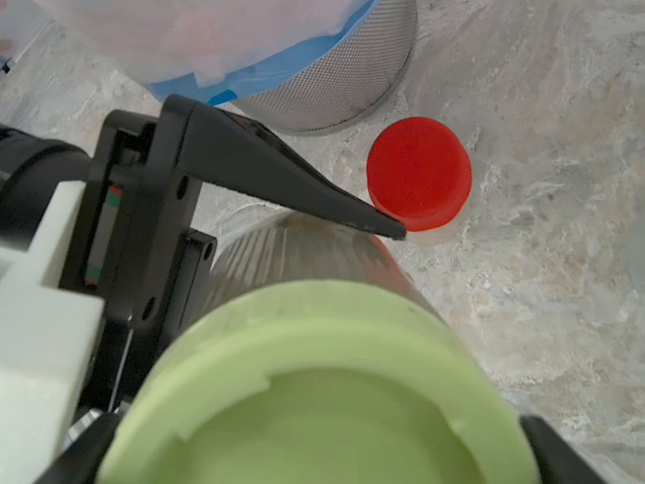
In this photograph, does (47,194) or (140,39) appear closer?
(47,194)

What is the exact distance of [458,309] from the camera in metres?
0.412

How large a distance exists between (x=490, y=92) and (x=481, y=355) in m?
0.220

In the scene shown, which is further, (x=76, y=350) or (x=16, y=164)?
(x=16, y=164)

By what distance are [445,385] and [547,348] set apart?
14.33 inches

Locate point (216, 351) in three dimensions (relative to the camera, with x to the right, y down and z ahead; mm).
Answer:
(-15, 14, 70)

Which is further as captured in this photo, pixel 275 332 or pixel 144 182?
pixel 144 182

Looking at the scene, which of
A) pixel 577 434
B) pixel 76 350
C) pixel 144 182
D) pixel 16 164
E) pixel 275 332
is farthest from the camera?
pixel 577 434

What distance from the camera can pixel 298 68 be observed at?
27.5 cm

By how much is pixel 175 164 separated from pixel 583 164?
0.373 metres

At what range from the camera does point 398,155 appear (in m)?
0.310

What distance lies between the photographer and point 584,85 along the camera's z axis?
15.70 inches

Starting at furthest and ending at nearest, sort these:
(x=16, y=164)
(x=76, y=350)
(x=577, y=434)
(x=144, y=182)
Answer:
(x=577, y=434) > (x=16, y=164) > (x=144, y=182) > (x=76, y=350)

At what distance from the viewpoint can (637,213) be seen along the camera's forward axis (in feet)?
1.247

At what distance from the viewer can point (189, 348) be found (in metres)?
0.075

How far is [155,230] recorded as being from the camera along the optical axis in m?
0.147

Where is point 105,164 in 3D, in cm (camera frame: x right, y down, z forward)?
(-6.6, -2.3, 14.2)

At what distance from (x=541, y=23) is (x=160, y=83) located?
350mm

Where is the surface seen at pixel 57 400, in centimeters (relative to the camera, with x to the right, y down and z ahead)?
(-4.4, 2.4, 8.2)

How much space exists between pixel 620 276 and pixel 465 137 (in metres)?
0.164

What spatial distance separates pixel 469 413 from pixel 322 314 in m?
0.026

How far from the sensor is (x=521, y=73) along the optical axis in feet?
1.361

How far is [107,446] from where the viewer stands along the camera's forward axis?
90 millimetres
